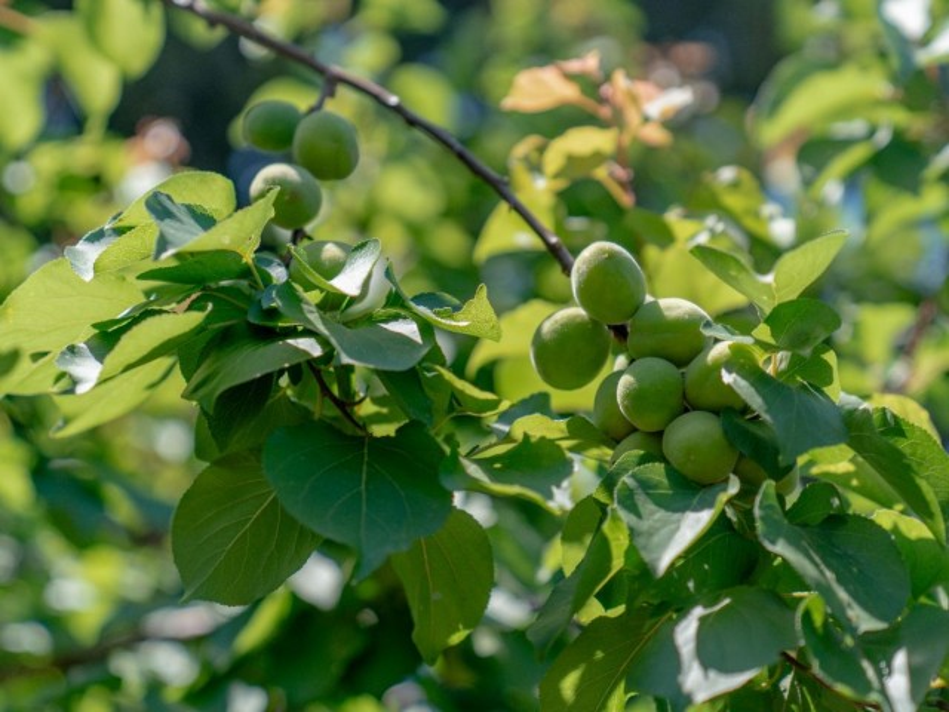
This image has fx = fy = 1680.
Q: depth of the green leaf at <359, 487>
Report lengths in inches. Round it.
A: 22 in
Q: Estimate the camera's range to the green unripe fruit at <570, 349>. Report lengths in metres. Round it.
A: 0.65 m
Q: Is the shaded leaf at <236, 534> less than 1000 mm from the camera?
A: Yes
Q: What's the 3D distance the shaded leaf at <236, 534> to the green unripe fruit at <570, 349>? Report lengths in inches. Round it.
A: 6 in
